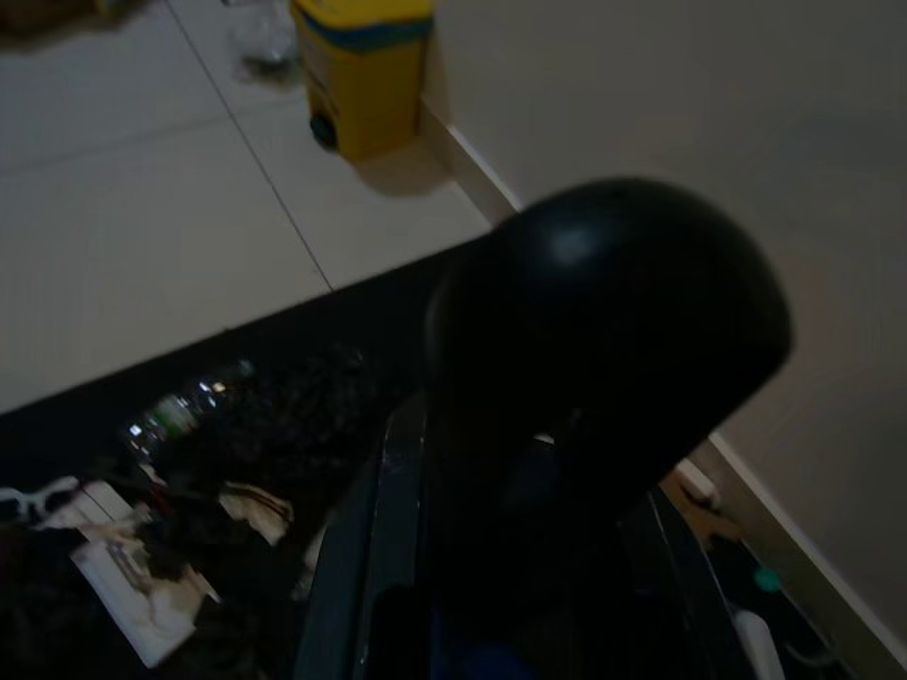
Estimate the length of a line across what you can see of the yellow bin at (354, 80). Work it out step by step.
Actual span ≈ 22.3 cm
Opposite edges: (306, 80), (420, 80)
Span in the image = 420 - 306 = 114 px
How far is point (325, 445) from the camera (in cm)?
70.6
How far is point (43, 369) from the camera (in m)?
0.84
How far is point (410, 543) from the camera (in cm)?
6.7
